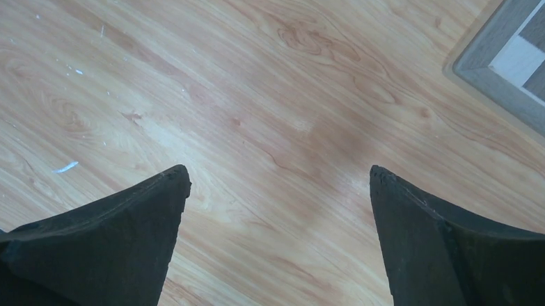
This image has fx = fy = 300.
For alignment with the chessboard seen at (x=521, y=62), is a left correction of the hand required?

nope

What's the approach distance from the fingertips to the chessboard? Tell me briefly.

0.126 m in the pointing direction.

